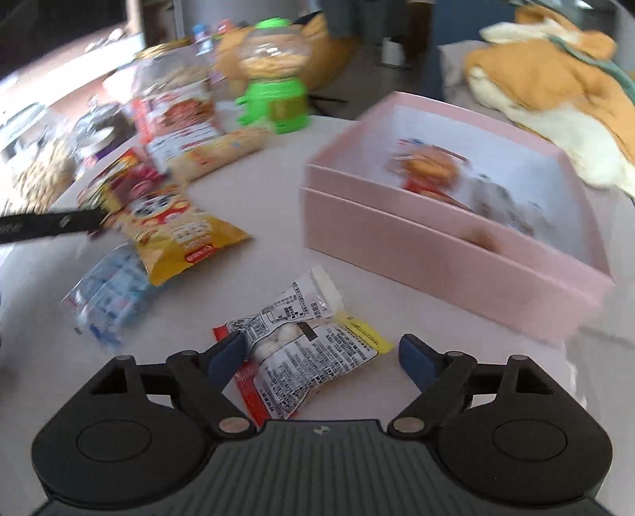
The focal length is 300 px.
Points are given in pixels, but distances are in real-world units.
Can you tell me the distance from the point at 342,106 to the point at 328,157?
192.4 centimetres

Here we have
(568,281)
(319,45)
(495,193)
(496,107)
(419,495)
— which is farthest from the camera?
(319,45)

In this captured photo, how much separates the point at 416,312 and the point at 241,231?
131mm

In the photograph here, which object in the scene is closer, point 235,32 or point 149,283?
point 149,283

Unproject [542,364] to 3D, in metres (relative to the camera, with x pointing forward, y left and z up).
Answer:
(0.143, -0.142, -0.062)

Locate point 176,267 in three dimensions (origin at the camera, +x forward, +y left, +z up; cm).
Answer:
(17.0, 9.1, 0.1)

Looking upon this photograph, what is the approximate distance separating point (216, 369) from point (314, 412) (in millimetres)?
62

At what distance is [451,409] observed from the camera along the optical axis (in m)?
0.061

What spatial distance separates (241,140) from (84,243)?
0.193 metres

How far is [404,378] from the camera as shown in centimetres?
14.7

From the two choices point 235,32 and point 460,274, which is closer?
point 460,274

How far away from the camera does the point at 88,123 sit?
1.462 feet

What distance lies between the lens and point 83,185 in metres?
0.288

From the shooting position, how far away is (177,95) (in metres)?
0.286

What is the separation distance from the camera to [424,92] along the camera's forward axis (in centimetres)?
123.1

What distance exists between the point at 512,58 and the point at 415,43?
1761 millimetres

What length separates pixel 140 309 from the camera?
173mm

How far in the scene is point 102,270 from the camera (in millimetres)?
178

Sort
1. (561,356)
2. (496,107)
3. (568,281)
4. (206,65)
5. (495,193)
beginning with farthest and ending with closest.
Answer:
(496,107), (206,65), (495,193), (561,356), (568,281)

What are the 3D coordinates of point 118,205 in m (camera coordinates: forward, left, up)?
(0.237, 0.200, 0.063)

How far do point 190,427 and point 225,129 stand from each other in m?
0.387

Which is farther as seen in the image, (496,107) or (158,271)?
(496,107)

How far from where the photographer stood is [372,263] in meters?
0.188
